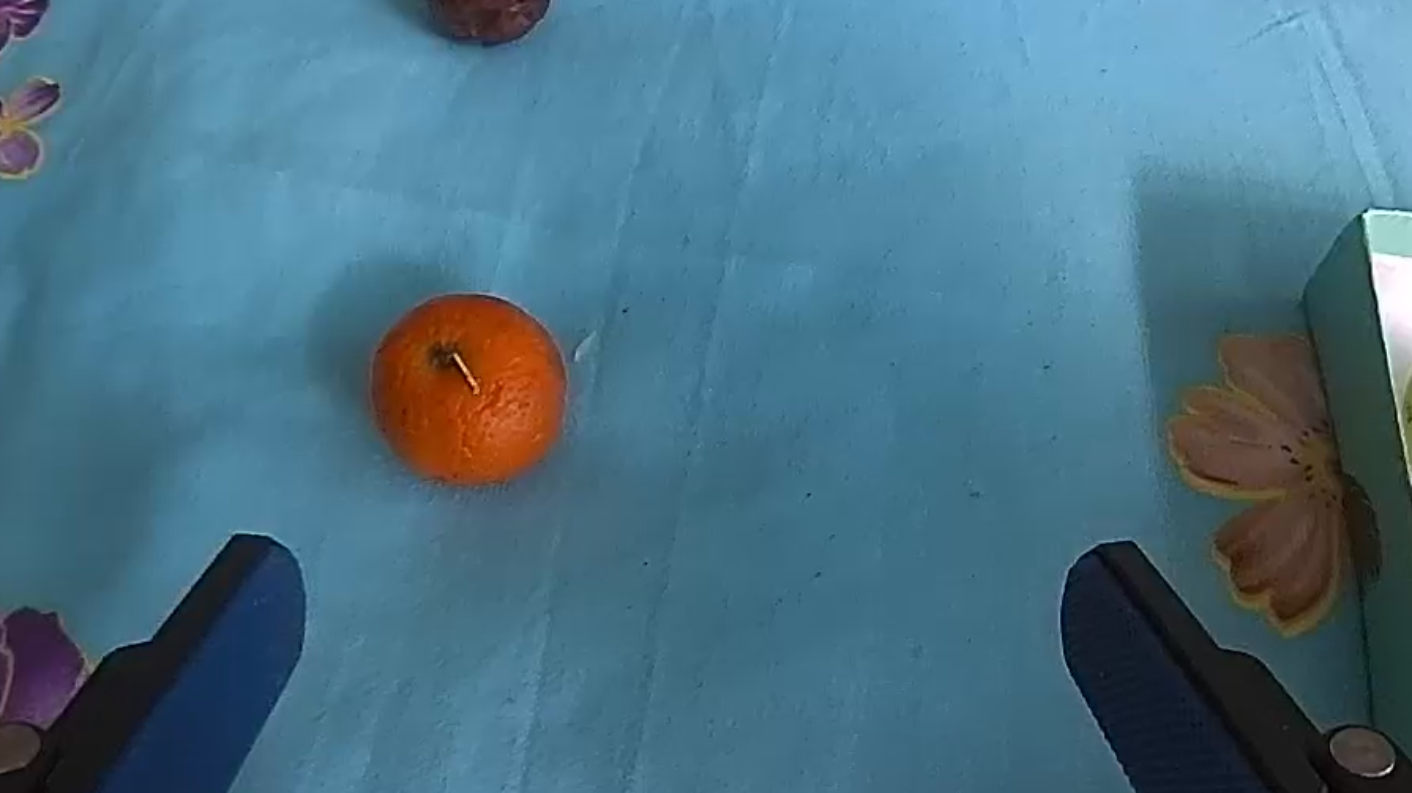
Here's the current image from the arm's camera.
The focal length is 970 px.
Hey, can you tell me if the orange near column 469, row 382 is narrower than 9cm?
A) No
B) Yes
B
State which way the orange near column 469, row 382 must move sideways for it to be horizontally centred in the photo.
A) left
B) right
B
